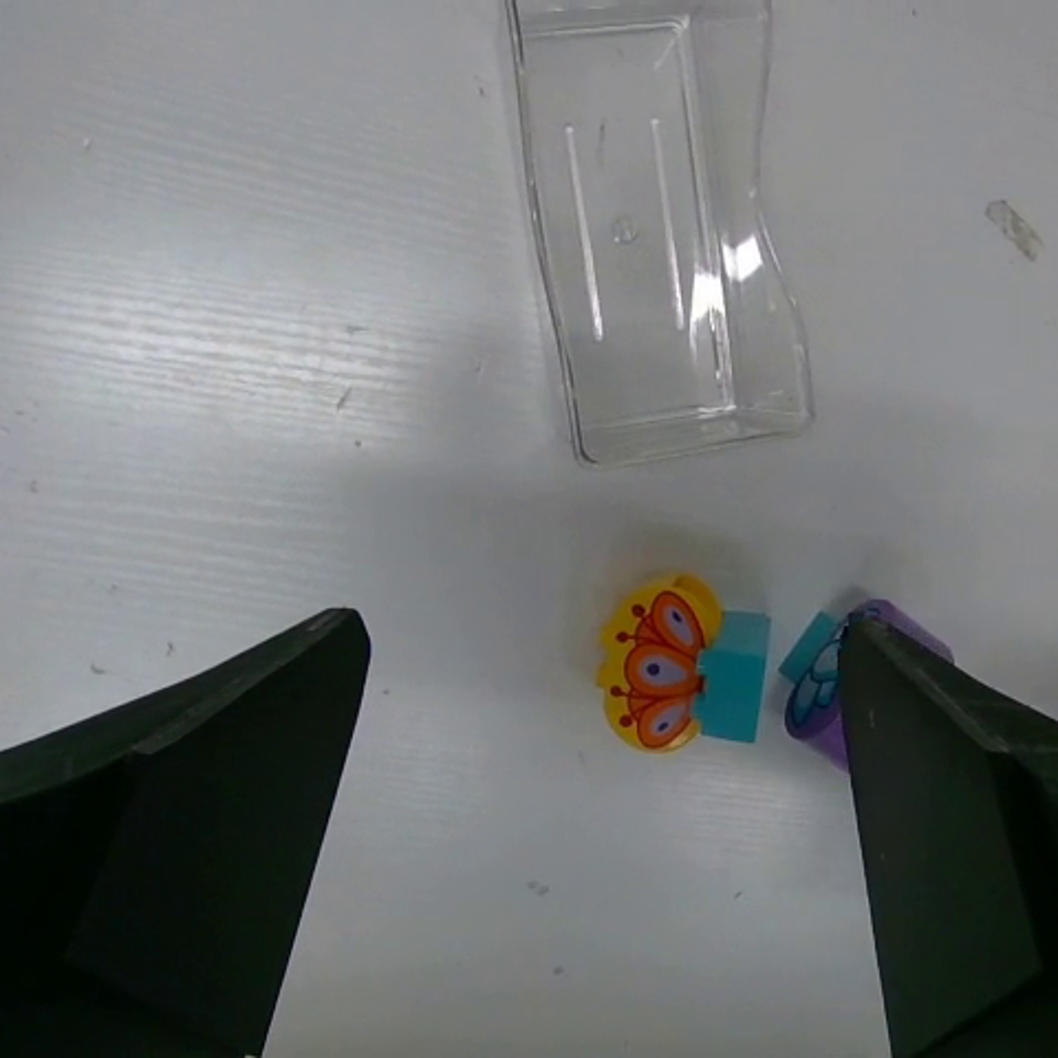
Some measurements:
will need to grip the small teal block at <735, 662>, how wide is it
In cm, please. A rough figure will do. about 2 centimetres
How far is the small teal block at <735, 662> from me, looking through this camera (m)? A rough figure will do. about 0.30 metres
